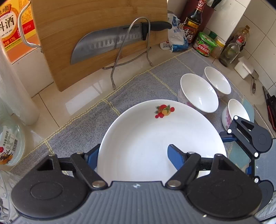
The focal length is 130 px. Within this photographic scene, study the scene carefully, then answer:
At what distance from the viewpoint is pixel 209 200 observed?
4.3 cm

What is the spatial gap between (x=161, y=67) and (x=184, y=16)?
0.346 meters

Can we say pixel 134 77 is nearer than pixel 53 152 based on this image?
No

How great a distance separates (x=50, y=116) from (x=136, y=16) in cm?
28.6

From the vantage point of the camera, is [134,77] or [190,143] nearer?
[190,143]

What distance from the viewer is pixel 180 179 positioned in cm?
6.3

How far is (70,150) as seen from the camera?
20.0 cm

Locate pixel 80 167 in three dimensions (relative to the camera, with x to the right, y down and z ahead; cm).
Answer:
(-3.7, 3.4, 7.3)

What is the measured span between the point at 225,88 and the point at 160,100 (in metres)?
0.304

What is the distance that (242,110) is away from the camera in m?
0.293

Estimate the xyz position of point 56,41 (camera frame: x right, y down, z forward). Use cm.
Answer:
(-11.9, -11.1, 14.1)

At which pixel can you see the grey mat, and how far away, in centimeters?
(138, 83), 30.5 centimeters

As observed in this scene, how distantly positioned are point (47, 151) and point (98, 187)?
19.1 centimetres

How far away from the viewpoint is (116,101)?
266 millimetres

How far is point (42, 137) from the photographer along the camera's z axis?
0.644 ft

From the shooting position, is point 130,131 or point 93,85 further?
point 93,85

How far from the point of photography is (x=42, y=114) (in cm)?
21.8

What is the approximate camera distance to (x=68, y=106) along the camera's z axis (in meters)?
0.240
